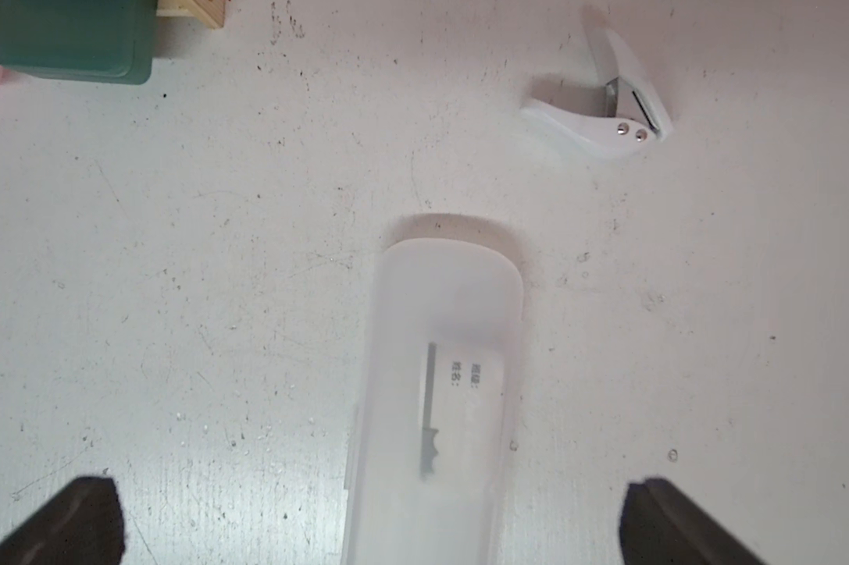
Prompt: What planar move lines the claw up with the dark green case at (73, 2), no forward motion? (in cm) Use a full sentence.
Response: The lateral and vertical move bringing the gripper in line with the dark green case is 14.8 cm to the left and 5.9 cm up.

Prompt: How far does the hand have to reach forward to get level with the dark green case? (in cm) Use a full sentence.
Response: Projected onto the approach axis, the distance from the fingertips to the dark green case comes to 20.1 cm.

